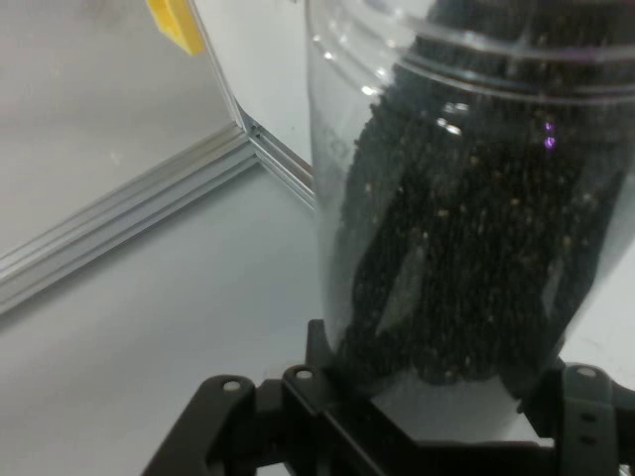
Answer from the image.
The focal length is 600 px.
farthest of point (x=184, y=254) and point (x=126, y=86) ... point (x=126, y=86)
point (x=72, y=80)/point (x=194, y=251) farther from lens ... point (x=72, y=80)
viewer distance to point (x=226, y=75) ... 0.768 m
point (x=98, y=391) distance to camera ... 0.783 m
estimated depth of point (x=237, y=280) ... 0.863 m
